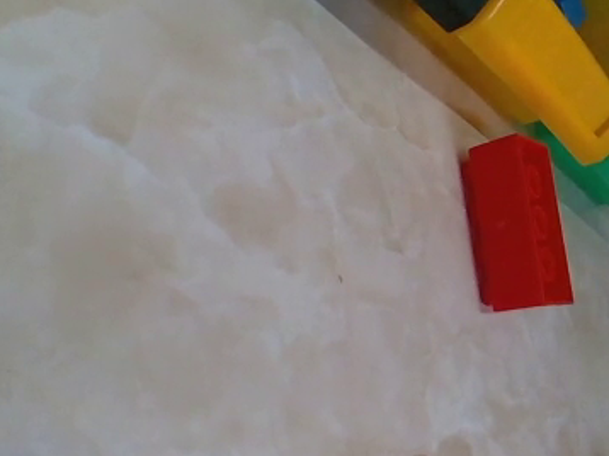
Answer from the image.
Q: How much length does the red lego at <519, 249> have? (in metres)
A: About 0.062 meters, I think.
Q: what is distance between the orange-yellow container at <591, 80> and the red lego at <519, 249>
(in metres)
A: Roughly 0.074 meters.
